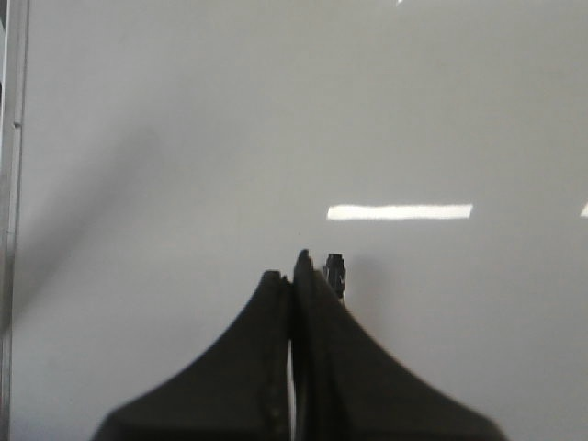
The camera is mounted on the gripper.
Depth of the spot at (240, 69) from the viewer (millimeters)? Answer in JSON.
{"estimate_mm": 452}
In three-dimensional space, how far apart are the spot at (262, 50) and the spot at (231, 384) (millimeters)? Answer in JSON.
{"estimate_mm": 426}
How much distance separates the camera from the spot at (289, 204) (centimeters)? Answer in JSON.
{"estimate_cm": 44.0}
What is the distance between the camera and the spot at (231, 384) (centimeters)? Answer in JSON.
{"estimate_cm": 6.7}
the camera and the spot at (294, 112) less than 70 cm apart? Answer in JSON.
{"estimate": true}
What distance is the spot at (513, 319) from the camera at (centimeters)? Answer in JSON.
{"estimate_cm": 43.2}
